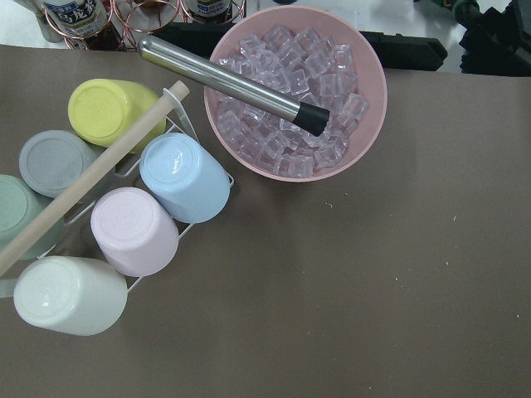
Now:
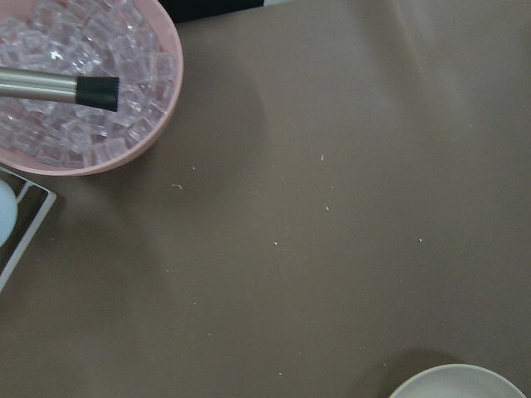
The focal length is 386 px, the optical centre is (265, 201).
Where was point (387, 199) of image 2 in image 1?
[500, 270]
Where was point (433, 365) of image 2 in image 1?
out of view
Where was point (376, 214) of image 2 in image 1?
[487, 280]
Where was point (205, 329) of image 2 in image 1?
[319, 330]
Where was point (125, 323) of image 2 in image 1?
[258, 304]
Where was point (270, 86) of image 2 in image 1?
[428, 144]
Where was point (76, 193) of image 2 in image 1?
[248, 185]
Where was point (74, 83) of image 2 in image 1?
[295, 106]
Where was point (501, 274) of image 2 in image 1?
out of view
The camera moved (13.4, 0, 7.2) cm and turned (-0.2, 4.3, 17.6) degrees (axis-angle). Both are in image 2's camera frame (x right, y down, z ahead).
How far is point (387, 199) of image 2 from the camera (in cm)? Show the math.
Match in image 1: (500, 270)
Lens distortion: small
With the camera's turn undone = (500, 270) rotated by (0.2, -4.3, -17.6) degrees = (471, 199)
Disparity in x = 471 - 387 = 84 px
Pixels from centre = 471 - 265 = 206 px
Depth = (focal length * move right - pixels from centre * move ahead) / disparity = (386 * 13.4 - 206 * 7.2) / 84 = (5172.4 - 1483.2) / 84 = 3689.2 / 84 = 43.9 cm
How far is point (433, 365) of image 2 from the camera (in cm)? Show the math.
Match in image 1: out of view, so can't triangulate
Depth by eye: about 41.0 cm
